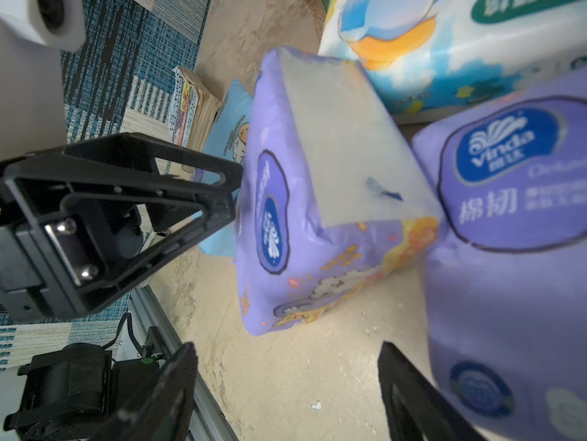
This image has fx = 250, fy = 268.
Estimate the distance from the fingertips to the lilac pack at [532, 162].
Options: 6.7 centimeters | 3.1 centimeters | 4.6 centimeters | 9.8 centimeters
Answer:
9.8 centimeters
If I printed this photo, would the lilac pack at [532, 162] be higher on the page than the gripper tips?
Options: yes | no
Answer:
yes
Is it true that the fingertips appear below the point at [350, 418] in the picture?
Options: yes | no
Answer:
no
